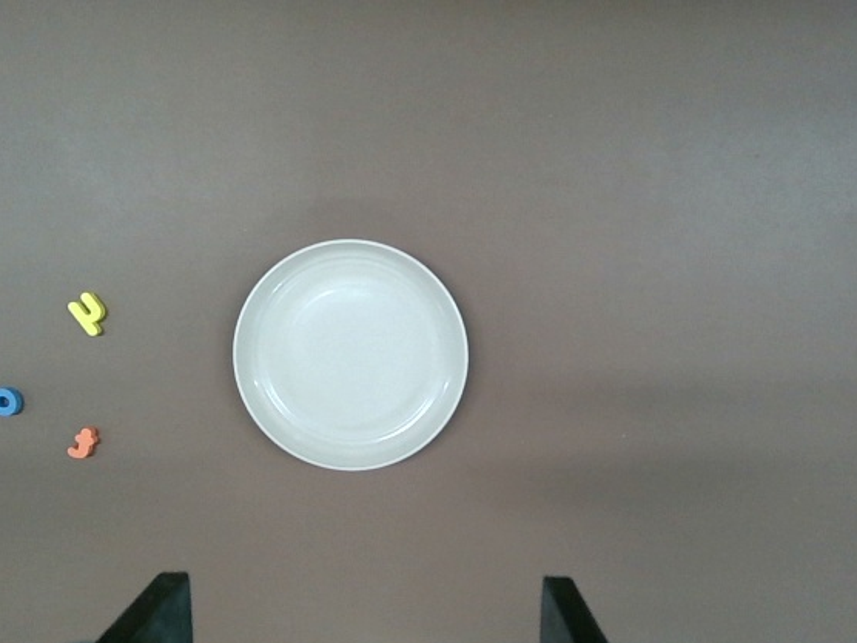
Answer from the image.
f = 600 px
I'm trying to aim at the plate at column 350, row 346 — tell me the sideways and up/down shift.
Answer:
Approximately 3.8cm left and 4.1cm up.
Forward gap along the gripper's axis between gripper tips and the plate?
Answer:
About 36.6cm, forward only.
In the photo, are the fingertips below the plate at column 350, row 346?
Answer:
Yes.
